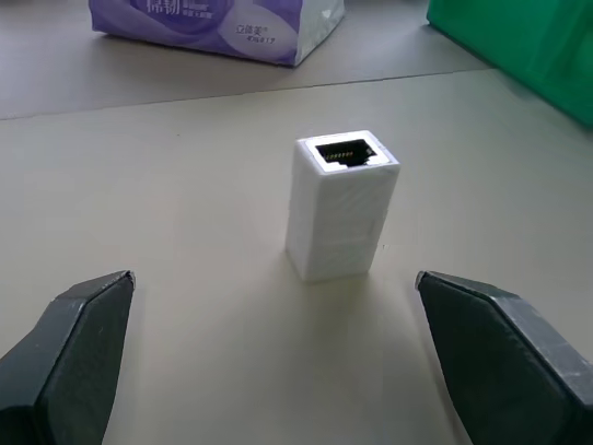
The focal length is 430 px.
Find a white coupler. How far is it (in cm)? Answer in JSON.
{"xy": [344, 203], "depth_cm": 10.2}
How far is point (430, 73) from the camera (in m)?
0.216
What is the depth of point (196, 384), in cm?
9.9
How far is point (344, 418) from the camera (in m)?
0.093
